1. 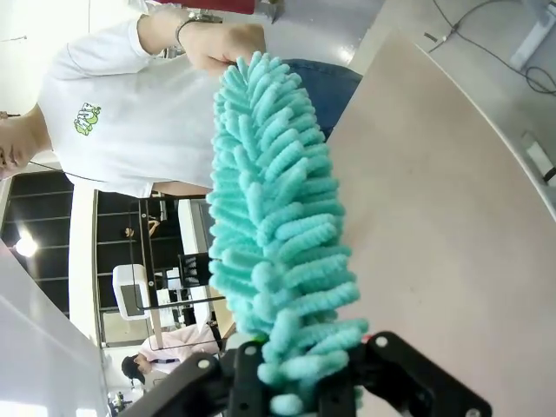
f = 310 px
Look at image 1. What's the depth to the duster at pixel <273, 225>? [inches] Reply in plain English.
About 4.5 in from the camera.
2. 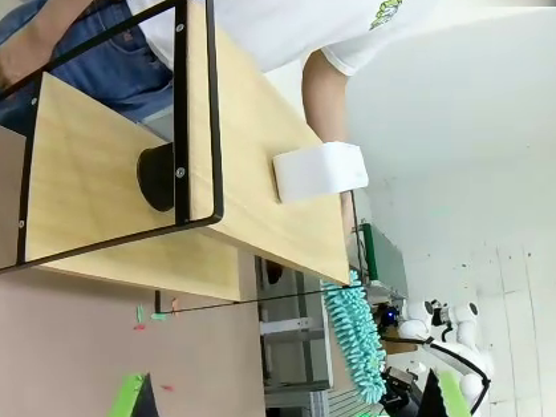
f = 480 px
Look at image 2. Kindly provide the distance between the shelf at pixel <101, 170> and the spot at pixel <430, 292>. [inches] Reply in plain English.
I'd say 137.3 in.
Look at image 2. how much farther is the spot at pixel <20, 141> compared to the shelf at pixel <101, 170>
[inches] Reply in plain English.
Roughly 3.4 in farther from the camera.
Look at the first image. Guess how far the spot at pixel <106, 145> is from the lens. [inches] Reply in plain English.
The spot at pixel <106, 145> sits about 24.8 in away.
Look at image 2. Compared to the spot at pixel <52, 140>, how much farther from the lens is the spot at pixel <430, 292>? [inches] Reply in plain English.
Roughly 125.2 in.
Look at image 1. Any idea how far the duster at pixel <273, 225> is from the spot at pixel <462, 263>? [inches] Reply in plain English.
They're about 12.4 in apart.
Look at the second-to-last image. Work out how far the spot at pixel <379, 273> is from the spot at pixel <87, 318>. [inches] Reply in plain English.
Roughly 237.1 in in a straight line.
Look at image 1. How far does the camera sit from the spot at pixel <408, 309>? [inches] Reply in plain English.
Its depth is about 16.2 in.
